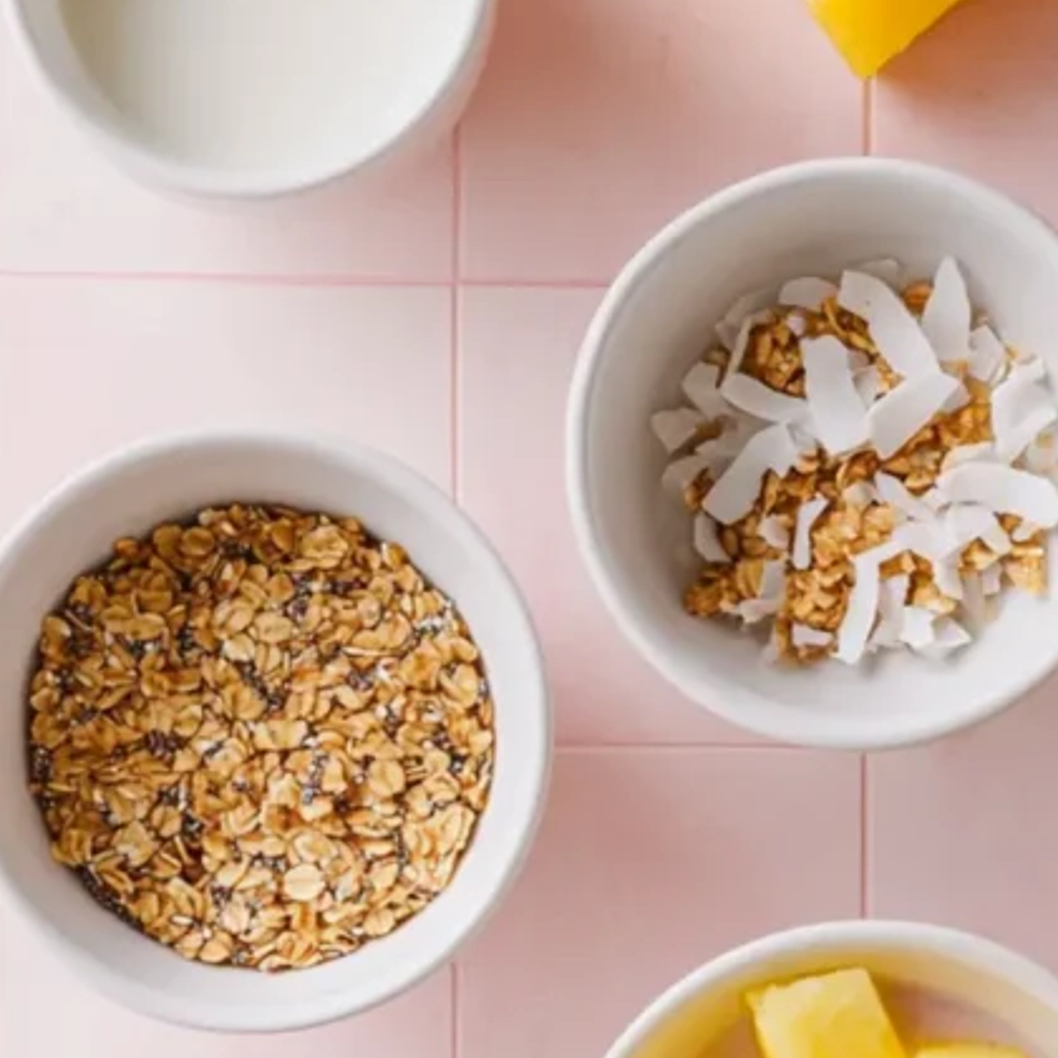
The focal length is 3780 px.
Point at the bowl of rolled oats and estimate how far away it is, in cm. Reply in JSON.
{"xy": [248, 726], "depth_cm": 67.8}
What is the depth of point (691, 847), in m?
0.699
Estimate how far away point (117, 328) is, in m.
0.699
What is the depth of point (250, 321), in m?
0.698
